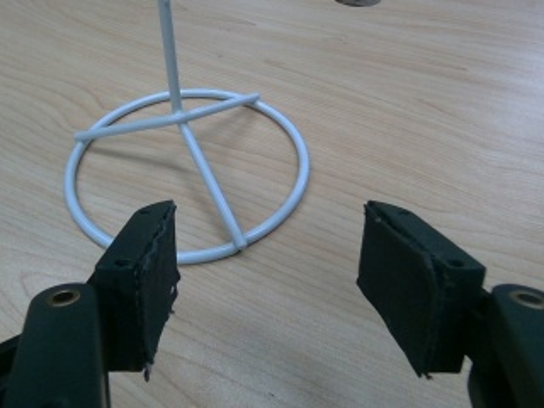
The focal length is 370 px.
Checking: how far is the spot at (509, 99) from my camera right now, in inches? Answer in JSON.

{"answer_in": 10.5}

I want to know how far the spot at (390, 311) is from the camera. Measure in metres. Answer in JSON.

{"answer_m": 0.090}

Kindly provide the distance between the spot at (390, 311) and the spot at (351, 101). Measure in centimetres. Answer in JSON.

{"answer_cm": 19.4}

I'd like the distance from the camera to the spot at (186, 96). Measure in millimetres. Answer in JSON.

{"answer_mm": 248}

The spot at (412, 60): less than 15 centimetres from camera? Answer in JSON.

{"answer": false}

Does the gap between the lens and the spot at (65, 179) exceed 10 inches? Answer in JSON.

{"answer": false}

